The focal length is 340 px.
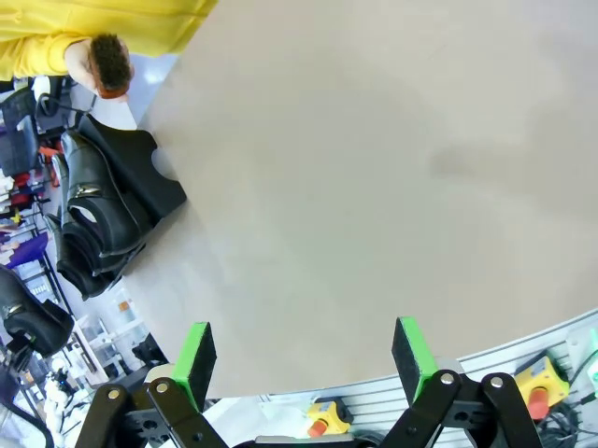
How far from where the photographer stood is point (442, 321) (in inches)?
15.03

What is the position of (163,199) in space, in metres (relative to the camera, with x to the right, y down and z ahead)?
(-0.230, -0.053, 0.541)

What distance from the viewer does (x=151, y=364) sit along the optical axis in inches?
116.80

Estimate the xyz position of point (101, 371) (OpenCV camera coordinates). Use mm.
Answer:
(-1620, 1156, 2278)

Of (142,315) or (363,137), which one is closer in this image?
(363,137)

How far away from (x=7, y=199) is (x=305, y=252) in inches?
196.10

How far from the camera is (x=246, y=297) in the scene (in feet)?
1.873

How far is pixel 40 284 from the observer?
5036 mm

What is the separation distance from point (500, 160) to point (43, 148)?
4.078 m

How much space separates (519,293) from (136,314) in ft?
10.630

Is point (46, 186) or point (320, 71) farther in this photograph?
point (46, 186)

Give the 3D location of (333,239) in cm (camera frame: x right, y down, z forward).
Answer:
(4.3, 1.1, 43.5)

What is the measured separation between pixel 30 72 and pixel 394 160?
667mm

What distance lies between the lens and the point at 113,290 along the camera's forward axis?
318.2 centimetres

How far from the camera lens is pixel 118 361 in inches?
159.09

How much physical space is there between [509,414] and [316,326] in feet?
1.431

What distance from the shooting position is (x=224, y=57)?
437mm

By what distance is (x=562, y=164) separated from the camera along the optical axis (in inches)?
10.06

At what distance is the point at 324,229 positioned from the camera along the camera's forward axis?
437mm

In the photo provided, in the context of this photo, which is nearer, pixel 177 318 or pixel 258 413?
pixel 177 318

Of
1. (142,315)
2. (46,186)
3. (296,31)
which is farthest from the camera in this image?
(46,186)

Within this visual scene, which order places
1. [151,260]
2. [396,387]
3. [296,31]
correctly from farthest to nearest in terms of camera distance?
[151,260]
[396,387]
[296,31]

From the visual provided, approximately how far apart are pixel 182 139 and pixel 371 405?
66.1cm
